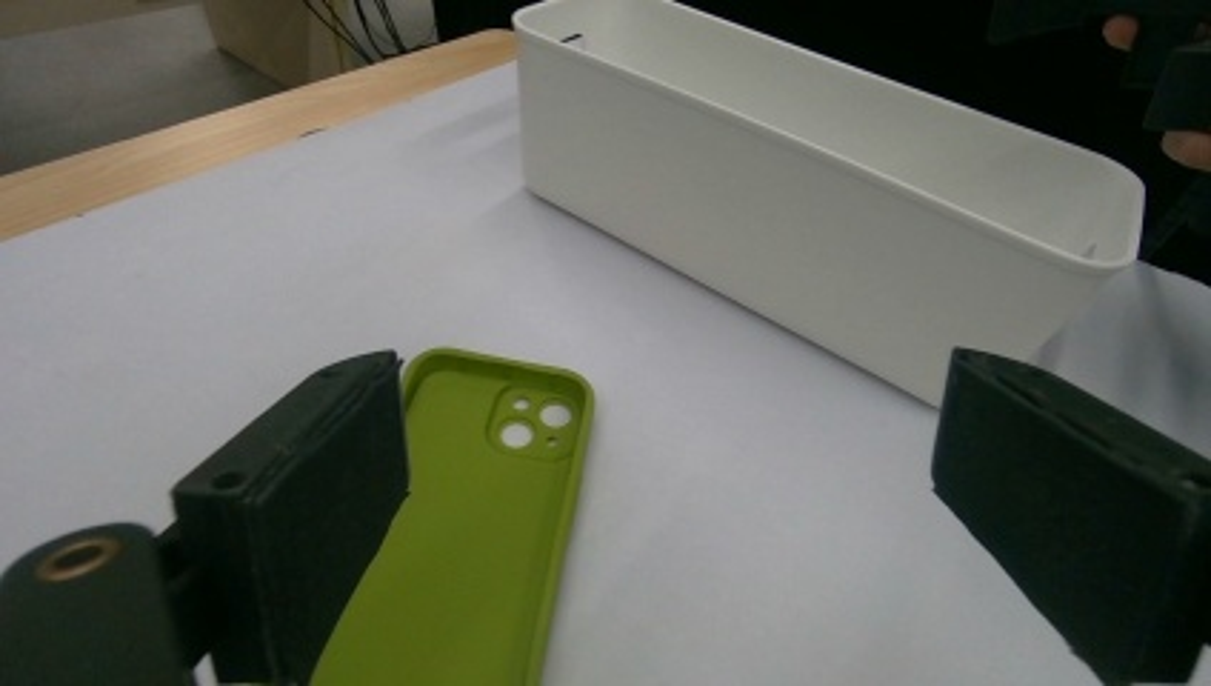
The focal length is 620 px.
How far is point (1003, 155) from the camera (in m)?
0.277
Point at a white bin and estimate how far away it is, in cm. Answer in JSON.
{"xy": [892, 221], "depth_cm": 23.3}
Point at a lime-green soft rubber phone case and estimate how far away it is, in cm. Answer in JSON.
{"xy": [444, 624], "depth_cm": 19.0}
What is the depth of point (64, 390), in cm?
23.4
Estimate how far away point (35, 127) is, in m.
1.388
